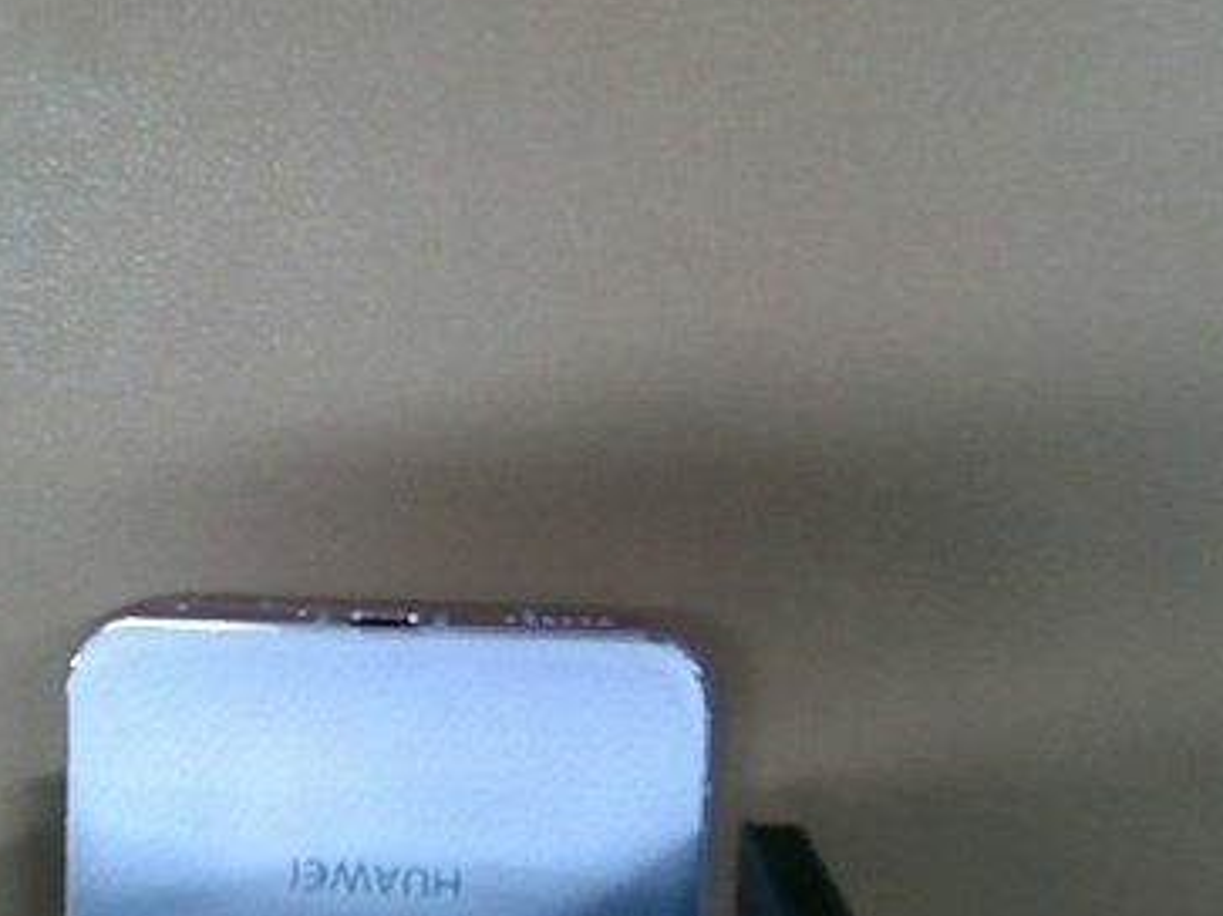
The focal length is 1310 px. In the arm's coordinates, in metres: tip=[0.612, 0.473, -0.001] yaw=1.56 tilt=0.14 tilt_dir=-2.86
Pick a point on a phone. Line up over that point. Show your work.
Phone: at (389, 846)
Spot straight below the gripper: (367, 856)
Gap right in the image ≈ 0.004 m
Gap up in the image ≈ 0.005 m
Image right, in the arm's axes = (cos(yaw), sin(yaw)) = (cos(1.56), sin(1.56)) = (0.011, 1.000)
Image up, in the arm's axes = (-sin(yaw), cos(yaw)) = (-1.000, 0.011)
Move = gap right × image right + gap up × image up = 0.004 × (0.011, 1.000) + 0.005 × (-1.000, 0.011) = (-0.005, 0.004) m
New position = tip + move = (0.612, 0.473) + (-0.005, 0.004) = (0.607, 0.477) m
Length of the move = √((-0.005)² + 0.004²) = 0.006 m
Lined up already (within 0.02 m)? 0.006 < 0.02, so yes
